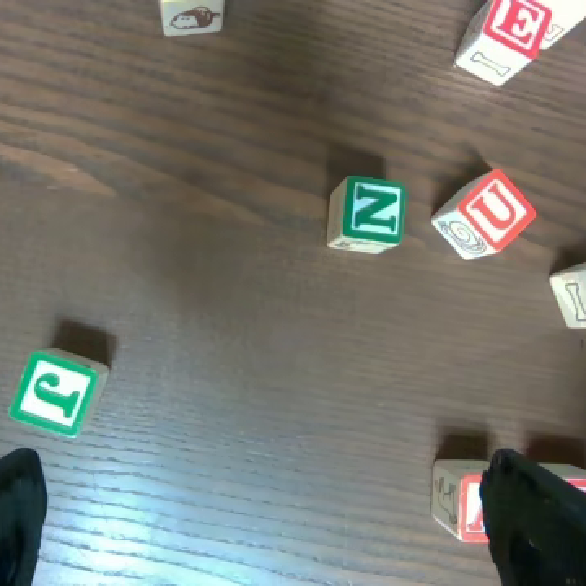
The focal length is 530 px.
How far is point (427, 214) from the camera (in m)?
0.28
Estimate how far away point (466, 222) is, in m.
0.25
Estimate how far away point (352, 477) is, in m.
0.27
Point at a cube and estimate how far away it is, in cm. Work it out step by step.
Position in the image: (370, 201)
Edges: (329, 211), (405, 219)
Size in the image = √((405 − 329)² + (219 − 211)²) = 76 px
Actual size ≈ 3.6 cm
Distance = focal length × actual size ÷ size in the image = 530 × 3.6 ÷ 76 = 25.1 cm
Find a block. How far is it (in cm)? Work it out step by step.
Position in the image: (65, 376)
Edges: (21, 378), (94, 405)
Size in the image = √((94 − 21)² + (405 − 378)²) = 78 px
Actual size ≈ 3.2 cm
Distance = focal length × actual size ÷ size in the image = 530 × 3.2 ÷ 78 = 21.7 cm
